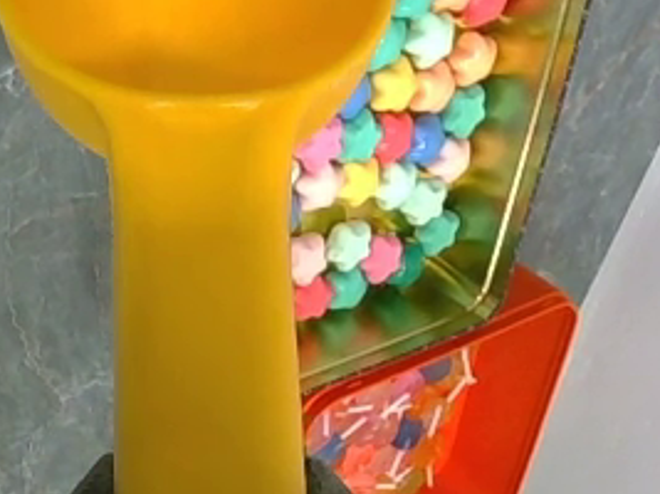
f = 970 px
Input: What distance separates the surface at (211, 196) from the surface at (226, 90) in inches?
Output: 0.6 inches
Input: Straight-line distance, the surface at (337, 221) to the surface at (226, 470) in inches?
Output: 12.8 inches
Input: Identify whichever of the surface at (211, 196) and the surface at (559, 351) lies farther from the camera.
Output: the surface at (559, 351)
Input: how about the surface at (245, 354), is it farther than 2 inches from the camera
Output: yes
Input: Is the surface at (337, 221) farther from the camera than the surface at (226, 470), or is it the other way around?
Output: the surface at (337, 221)
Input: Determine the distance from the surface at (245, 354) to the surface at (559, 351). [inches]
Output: 17.3 inches
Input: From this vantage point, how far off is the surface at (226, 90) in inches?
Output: 5.0 inches
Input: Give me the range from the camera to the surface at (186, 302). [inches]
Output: 4.5 inches
